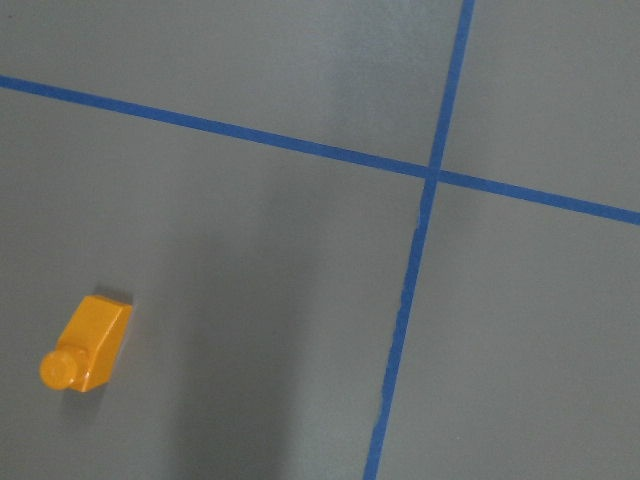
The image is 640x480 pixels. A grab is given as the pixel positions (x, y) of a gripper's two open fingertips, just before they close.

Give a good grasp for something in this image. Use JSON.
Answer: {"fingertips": [[53, 330], [120, 351]]}

